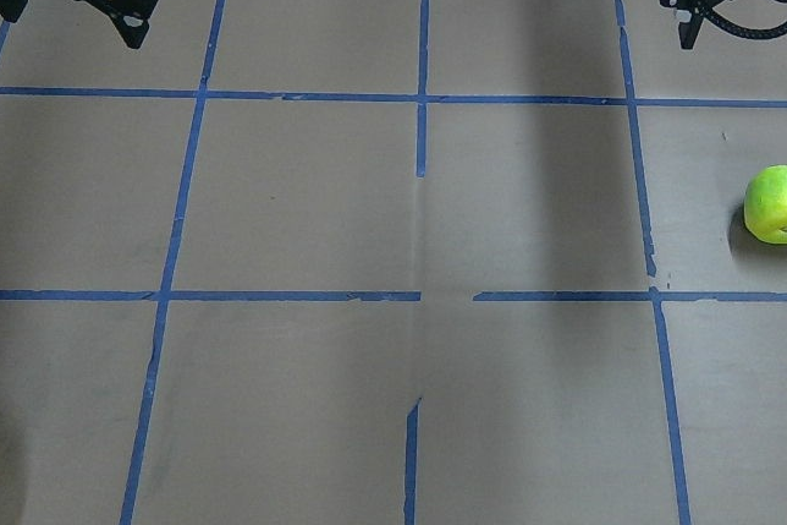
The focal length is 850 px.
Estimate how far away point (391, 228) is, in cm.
88.7
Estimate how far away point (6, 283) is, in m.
0.837
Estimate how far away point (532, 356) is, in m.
0.825
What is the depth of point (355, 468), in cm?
76.7
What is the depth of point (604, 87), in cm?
99.0
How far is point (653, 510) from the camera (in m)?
0.762
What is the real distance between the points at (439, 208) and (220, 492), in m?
0.340
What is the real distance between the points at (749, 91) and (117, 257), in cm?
71.6
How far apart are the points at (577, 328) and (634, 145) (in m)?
0.228
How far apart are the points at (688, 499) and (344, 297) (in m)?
0.374
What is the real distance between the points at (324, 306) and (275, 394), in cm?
9.4
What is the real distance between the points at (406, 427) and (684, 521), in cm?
26.4
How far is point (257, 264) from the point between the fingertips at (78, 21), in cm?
33.5
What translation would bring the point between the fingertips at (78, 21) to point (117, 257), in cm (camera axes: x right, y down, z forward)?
-8.7, 19.2, 26.3
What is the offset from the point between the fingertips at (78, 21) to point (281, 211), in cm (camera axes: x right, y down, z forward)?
7.0, 14.7, 29.9
